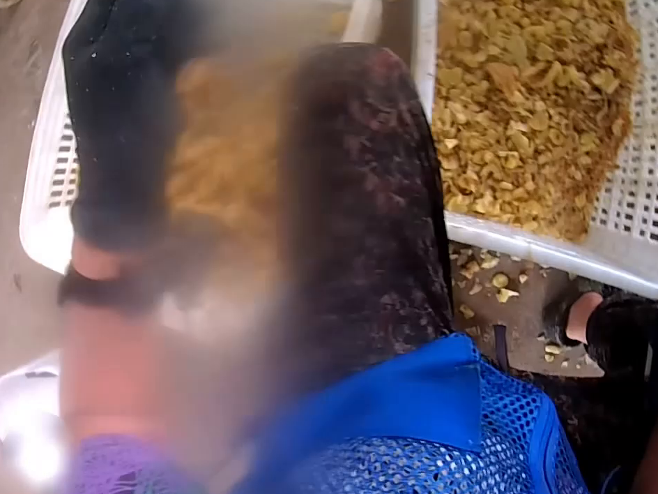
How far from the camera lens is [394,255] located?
0.313 meters

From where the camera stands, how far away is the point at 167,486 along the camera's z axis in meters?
0.210

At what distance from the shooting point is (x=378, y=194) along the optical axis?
299mm

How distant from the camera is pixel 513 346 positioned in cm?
68.7

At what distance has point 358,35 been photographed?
1.307 feet

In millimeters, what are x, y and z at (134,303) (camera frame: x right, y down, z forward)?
(-120, 34, 246)

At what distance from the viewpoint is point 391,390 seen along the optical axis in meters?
0.287

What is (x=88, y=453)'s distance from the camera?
8.42 inches

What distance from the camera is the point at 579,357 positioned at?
678 millimetres

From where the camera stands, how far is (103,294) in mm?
237
